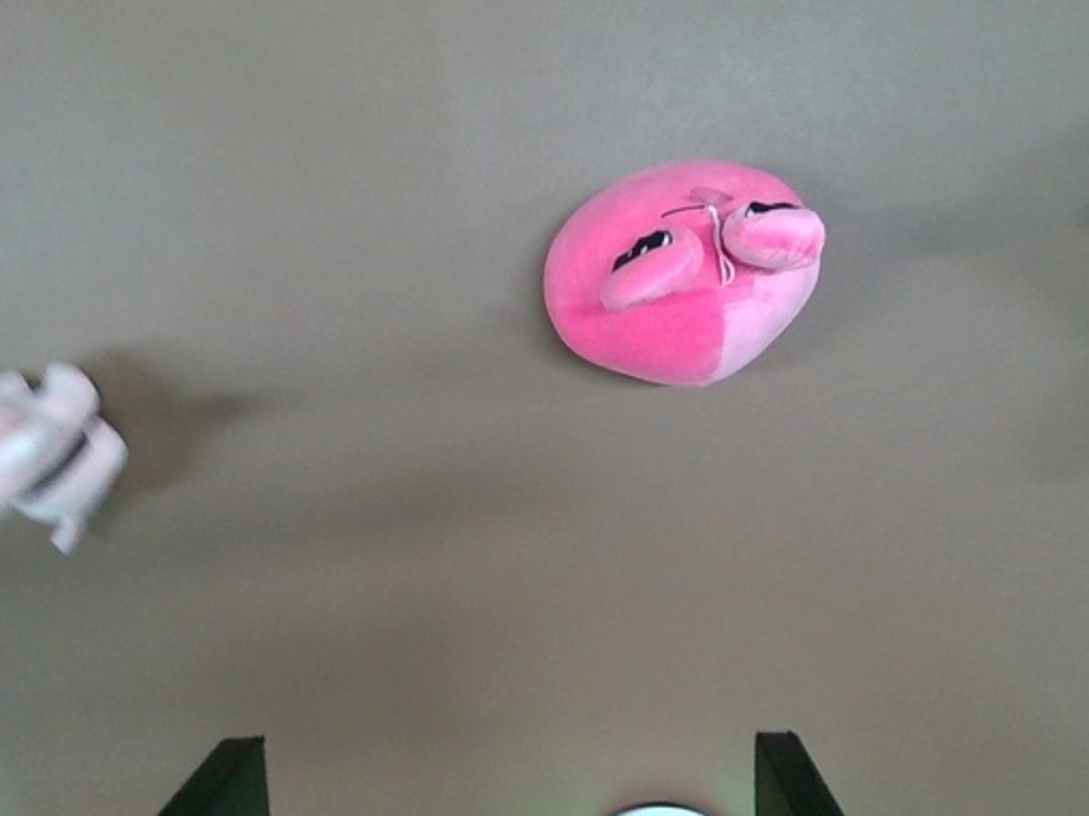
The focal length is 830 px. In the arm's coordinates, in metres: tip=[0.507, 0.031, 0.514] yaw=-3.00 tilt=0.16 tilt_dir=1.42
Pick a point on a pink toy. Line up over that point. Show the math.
Pink toy: at (677, 272)
Going straight down, the gripper lands at: (575, 347)
Gap right in the picture: about 0.063 m
Gap up in the picture: about 0.071 m
Picture right, in the arm's axes = (cos(yaw), sin(yaw)) = (cos(-3.00), sin(-3.00)) = (-0.990, -0.141)
Picture up, in the arm's axes = (-sin(yaw), cos(yaw)) = (0.141, -0.990)
Move = gap right * picture right + gap up * picture up = 0.063 * (-0.990, -0.141) + 0.071 * (0.141, -0.990) = (-0.052, -0.079) m
Target = tip + move = (0.507, 0.031) + (-0.052, -0.079) = (0.455, -0.048) m
Distance to move = sqrt((-0.052)^2 + (-0.079)^2) = 0.095 m
Lined up before the move (within 0.02 m)? 0.095 >= 0.02, so no
